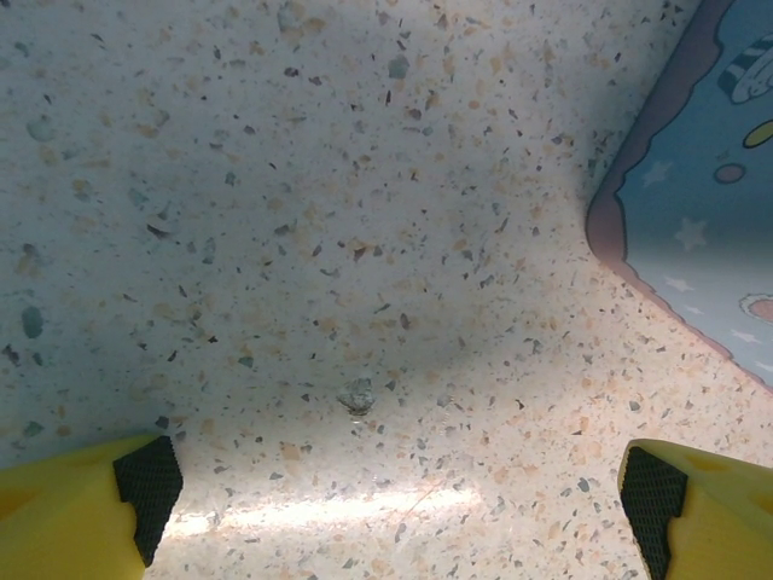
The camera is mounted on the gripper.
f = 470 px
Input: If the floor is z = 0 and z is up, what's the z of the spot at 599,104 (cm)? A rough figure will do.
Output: ~0 cm.
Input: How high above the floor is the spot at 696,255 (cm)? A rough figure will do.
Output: ~3 cm.
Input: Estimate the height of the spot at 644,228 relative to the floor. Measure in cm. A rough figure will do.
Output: ~2 cm.
